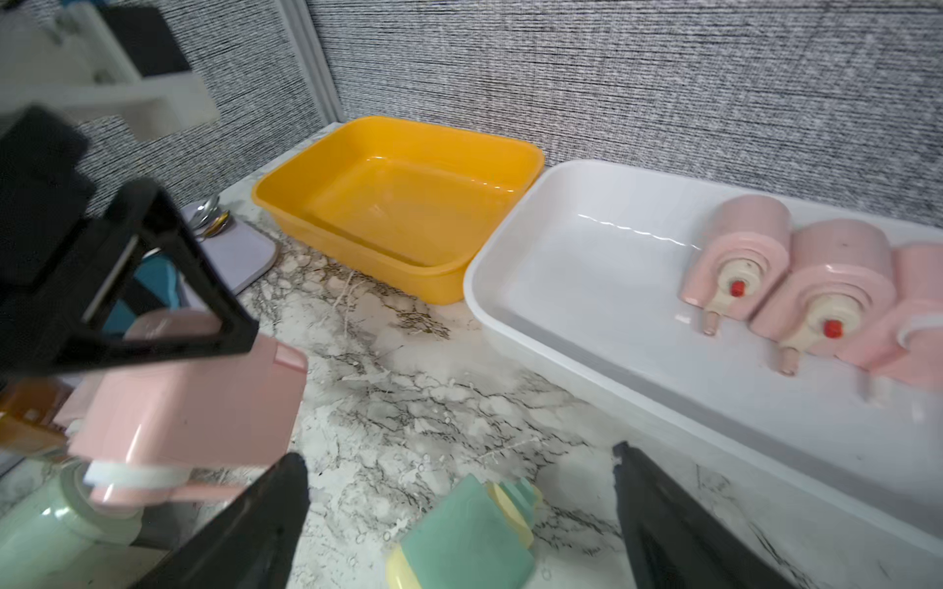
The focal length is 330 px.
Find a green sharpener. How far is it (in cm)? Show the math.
Location: (464, 546)
Opposite edges: (406, 532), (532, 532)
Apparent span = 532 - 406 = 126 px
True span ≈ 6.6 cm
Distance = focal length · true span / apparent span = 330 · 6.6 / 126 = 17.3 cm
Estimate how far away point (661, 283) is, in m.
0.340
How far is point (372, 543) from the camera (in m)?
0.240
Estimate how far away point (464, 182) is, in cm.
50.8
